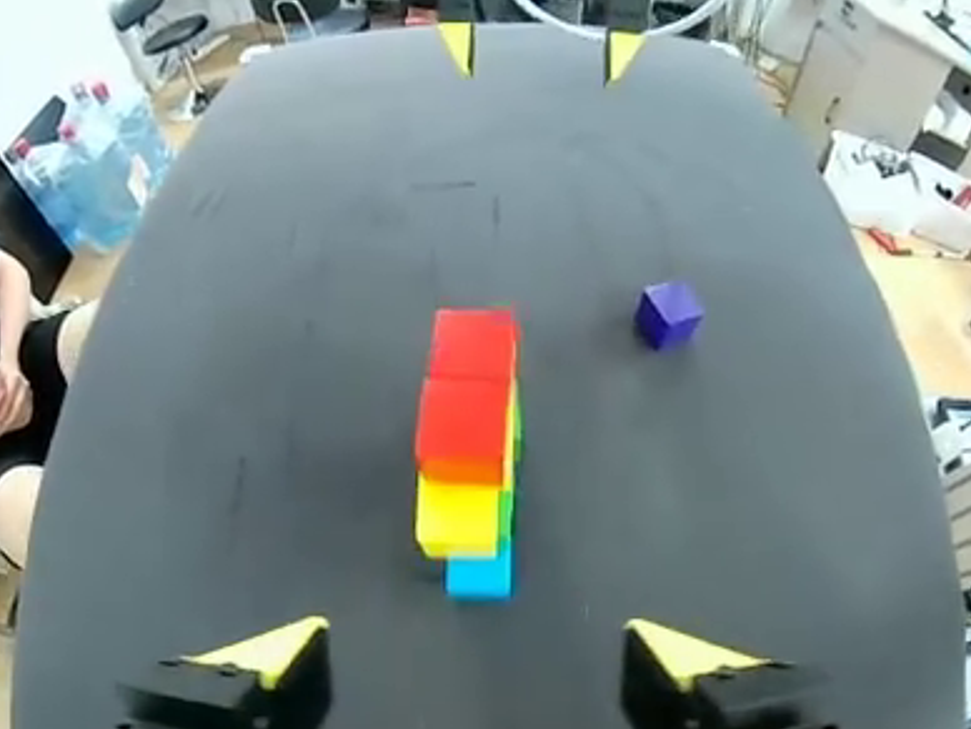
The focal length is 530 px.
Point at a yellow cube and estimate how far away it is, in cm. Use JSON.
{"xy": [459, 514], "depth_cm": 20.0}
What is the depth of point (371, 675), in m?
0.255
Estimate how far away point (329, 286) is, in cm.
36.2
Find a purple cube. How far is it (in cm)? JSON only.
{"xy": [669, 309], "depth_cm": 30.6}
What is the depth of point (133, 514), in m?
0.295
